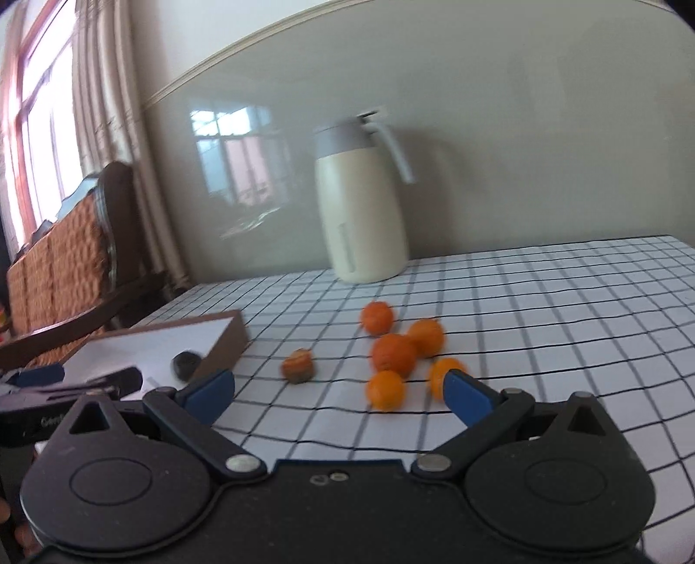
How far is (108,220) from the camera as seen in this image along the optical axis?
2.124 feet

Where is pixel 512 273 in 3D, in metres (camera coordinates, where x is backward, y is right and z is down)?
(-0.432, 0.252, -0.032)

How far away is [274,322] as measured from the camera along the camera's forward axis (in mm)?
464

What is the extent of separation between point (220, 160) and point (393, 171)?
0.407 metres

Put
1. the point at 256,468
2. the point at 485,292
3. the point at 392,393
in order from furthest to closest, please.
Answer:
the point at 485,292 > the point at 392,393 > the point at 256,468

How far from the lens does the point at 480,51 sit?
427mm

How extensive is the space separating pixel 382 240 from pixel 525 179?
0.300 m

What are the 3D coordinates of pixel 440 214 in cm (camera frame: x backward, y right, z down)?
(-57.7, 18.5, -15.2)

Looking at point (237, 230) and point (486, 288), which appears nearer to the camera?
point (486, 288)

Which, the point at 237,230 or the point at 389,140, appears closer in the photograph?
the point at 389,140

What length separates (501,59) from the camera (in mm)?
419

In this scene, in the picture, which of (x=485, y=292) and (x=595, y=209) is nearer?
(x=485, y=292)

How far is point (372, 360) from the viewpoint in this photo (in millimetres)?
274

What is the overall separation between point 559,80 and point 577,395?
626 millimetres

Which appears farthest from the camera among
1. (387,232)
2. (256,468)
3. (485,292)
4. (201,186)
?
(201,186)

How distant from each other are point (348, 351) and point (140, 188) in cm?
75.3

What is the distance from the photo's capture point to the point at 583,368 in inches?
8.47

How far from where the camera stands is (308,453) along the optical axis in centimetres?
22.0

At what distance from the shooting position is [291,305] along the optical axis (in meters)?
0.515

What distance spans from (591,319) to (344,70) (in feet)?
1.934

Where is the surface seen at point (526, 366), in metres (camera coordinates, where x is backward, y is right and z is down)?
(-0.246, 0.161, 0.062)

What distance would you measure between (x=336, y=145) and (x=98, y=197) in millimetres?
638

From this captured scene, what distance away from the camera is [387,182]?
1.617ft
